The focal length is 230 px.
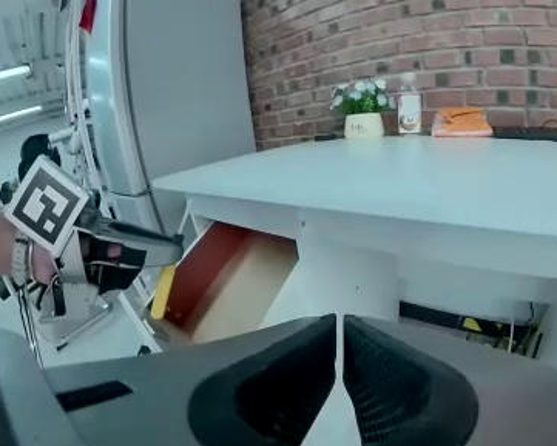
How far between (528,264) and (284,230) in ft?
0.952

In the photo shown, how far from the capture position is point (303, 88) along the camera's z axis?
0.834m

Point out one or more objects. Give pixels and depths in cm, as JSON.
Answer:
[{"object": "grey refrigerator", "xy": [164, 93], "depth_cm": 70.9}]

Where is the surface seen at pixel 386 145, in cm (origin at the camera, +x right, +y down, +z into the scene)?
(21.6, -16.0, 42.6)

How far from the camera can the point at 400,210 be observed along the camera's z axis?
14.3cm

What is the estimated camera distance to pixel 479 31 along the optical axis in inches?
14.15

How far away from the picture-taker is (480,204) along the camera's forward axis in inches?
4.50

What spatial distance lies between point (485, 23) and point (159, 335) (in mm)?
994

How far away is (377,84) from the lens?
22.20 inches

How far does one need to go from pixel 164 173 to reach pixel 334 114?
2.051 ft

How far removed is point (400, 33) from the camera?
0.514 meters

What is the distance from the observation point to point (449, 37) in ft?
1.389

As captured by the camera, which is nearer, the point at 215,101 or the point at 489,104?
the point at 489,104

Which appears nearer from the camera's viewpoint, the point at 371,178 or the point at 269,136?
the point at 371,178

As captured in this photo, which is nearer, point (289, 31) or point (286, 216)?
point (286, 216)

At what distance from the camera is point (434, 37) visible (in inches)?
17.85

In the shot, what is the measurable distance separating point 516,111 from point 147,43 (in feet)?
3.711

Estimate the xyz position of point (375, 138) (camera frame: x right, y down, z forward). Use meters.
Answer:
(0.274, -0.249, 0.609)
